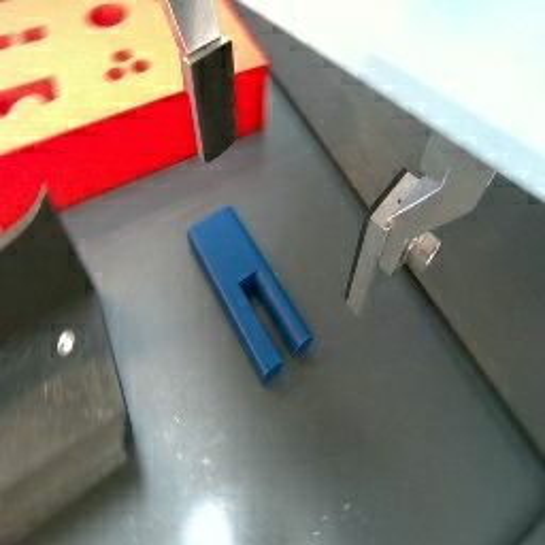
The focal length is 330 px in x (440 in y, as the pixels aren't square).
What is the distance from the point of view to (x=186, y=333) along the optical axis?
0.222 metres

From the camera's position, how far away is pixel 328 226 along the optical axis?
268 mm

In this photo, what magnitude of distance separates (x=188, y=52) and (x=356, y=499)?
186 millimetres

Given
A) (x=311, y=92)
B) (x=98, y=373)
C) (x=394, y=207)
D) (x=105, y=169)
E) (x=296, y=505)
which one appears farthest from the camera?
(x=311, y=92)

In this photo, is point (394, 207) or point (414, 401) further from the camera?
point (414, 401)

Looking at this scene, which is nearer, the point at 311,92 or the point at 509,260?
the point at 509,260

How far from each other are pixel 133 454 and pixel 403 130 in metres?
0.250

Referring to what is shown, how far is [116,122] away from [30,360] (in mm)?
135

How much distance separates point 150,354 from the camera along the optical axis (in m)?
0.215

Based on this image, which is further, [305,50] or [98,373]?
[305,50]

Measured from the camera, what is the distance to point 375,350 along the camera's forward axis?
223mm

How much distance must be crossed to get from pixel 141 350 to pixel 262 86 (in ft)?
0.632

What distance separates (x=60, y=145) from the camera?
23.4 cm

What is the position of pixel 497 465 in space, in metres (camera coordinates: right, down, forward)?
(0.136, 0.085, 0.194)

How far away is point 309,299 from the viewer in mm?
238

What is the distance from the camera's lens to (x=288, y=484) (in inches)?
7.29

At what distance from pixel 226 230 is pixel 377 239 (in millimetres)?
147

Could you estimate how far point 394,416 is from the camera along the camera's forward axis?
0.670 ft

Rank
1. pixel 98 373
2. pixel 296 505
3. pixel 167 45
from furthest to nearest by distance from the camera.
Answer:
pixel 167 45
pixel 98 373
pixel 296 505

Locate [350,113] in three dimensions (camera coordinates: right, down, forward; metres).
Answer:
(0.072, -0.102, 0.284)

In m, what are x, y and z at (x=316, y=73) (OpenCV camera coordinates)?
(0.047, -0.140, 0.311)

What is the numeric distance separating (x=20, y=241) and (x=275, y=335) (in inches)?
6.01

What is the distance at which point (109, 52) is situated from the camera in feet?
0.899
